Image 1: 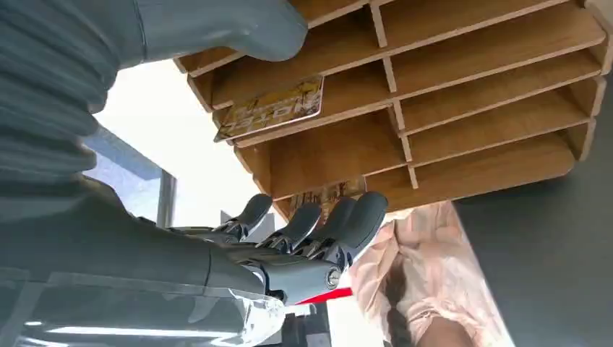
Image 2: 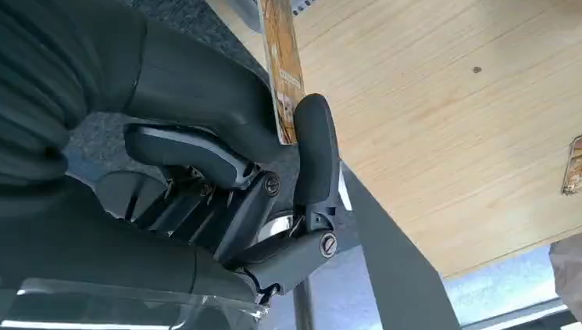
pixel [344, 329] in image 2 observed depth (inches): 95.2
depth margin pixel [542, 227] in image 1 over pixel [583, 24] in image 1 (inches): 1.2
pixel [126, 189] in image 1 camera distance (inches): 76.6
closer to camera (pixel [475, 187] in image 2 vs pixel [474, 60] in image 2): pixel [474, 60] in image 2
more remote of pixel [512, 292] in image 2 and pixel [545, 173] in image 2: pixel [512, 292] in image 2
